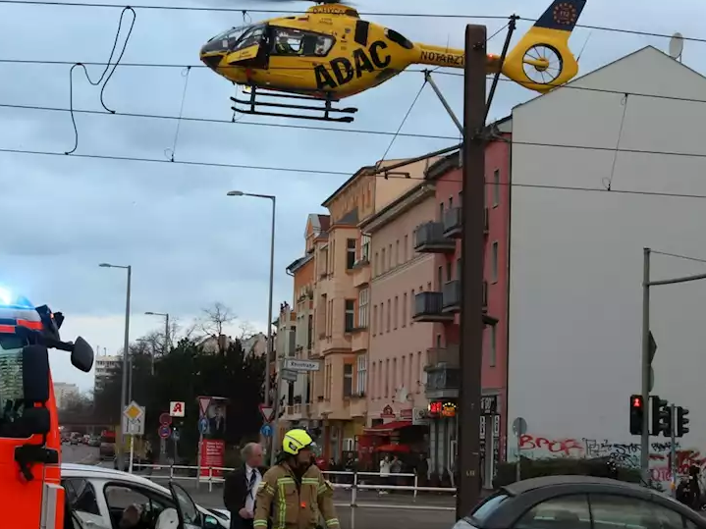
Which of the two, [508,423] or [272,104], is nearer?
[272,104]

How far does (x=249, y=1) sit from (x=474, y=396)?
6358 mm

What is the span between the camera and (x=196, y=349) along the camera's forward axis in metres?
78.8

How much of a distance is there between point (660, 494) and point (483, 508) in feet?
5.75

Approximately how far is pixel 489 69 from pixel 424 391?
1617 inches

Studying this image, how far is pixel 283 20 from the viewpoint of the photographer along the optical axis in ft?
71.3

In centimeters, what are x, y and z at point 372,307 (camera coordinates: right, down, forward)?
(108, 238, 7491)

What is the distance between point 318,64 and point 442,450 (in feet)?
133

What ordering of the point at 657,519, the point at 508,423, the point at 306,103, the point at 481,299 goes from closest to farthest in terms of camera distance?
the point at 657,519, the point at 481,299, the point at 306,103, the point at 508,423

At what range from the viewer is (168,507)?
45.1 ft

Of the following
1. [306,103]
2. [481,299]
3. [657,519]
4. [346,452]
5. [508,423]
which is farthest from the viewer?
[346,452]

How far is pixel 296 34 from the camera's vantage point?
21634 millimetres

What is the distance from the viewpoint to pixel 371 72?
21940 mm

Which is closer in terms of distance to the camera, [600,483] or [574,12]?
[600,483]

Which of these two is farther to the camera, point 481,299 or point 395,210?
point 395,210

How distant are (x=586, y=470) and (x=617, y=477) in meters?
1.11

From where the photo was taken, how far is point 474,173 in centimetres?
1858

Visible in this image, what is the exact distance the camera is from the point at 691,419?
172ft

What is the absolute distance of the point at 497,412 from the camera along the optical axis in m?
52.7

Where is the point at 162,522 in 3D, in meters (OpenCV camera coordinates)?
(-1.91, 2.60, 13.70)

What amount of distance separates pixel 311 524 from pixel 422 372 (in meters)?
52.0

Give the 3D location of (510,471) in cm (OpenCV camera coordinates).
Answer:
(572, 754, 4926)

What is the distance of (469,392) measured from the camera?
1822 cm
